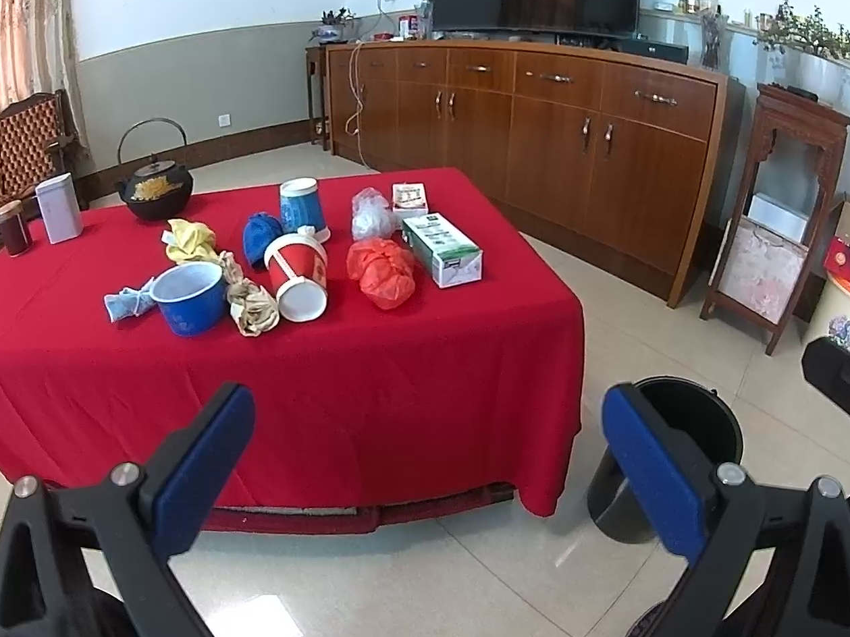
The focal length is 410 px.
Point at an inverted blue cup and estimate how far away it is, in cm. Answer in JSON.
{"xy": [303, 208], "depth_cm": 54.2}
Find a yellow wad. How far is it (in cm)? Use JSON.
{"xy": [190, 240], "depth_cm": 50.3}
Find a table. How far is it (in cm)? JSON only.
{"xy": [99, 382], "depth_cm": 36.6}
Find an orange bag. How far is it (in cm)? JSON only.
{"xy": [384, 272], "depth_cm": 42.9}
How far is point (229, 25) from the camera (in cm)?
228.5
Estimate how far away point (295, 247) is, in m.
0.430
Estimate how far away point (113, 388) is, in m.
0.374
